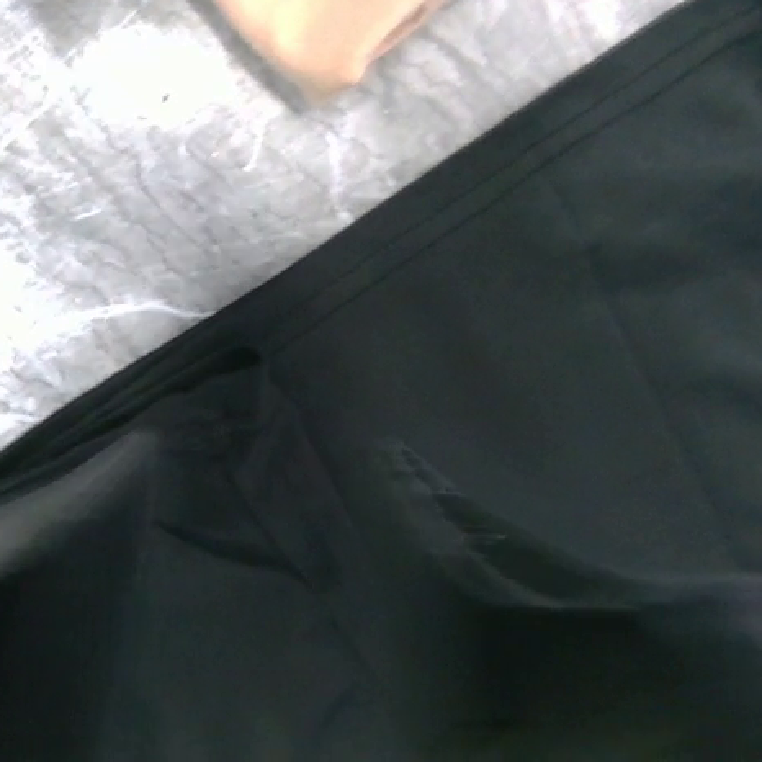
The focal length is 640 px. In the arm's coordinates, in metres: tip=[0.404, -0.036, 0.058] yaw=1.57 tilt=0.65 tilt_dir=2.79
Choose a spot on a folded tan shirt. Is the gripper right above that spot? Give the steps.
Folded tan shirt: pixel (332, 26)
Going straight down, the gripper lands at: (232, 393)
Error right in the picture ~ 0.018 m
Error up in the picture ~ 0.093 m
Picture right, in the arm's axes = (cos(yaw), sin(yaw)) = (cos(1.57), sin(1.57)) = (0.001, 1.000)
Picture up, in the arm's axes = (-sin(yaw), cos(yaw)) = (-1.000, 0.001)
Move = error right * picture right + error up * picture up = 0.018 * (0.001, 1.000) + 0.093 * (-1.000, 0.001) = (-0.093, 0.018) m
Target = tip + move = (0.404, -0.036) + (-0.093, 0.018) = (0.311, -0.018) m
Length of the move = sqrt((-0.093)**2 + 0.018**2) = 0.095 m
Lined up (within 0.02 m)? 0.095 >= 0.02, so no
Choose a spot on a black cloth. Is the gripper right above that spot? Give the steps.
Black cloth: pixel (455, 403)
Going straight down, the gripper lands at: (232, 393)
Error right in the picture ~ 0.072 m
Error up in the picture ~ -0.007 m
Picture right, in the arm's axes = (cos(yaw), sin(yaw)) = (cos(1.57), sin(1.57)) = (0.001, 1.000)
Picture up, in the arm's axes = (-sin(yaw), cos(yaw)) = (-1.000, 0.001)
Move = error right * picture right + error up * picture up = 0.072 * (0.001, 1.000) + (-0.007) * (-1.000, 0.001) = (0.007, 0.072) m
Target = tip + move = (0.404, -0.036) + (0.007, 0.072) = (0.411, 0.036) m
Length of the move = sqrt(0.007**2 + 0.072**2) = 0.072 m
Lined up (within 0.02 m)? 0.072 >= 0.02, so no
